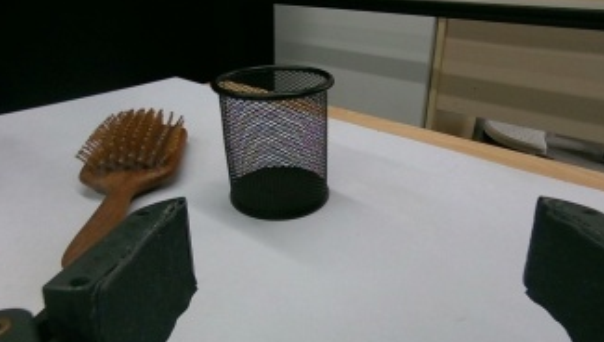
### Distance of the hairbrush located at (x=121, y=168) from camera < 0.6 m?
yes

### What's the z-distance of the cup located at (x=275, y=140) from the camera? Roughly is fine.
0.29 m

### Depth estimate for the surface at (x=288, y=266), please. Roughly is fine.
0.26 m

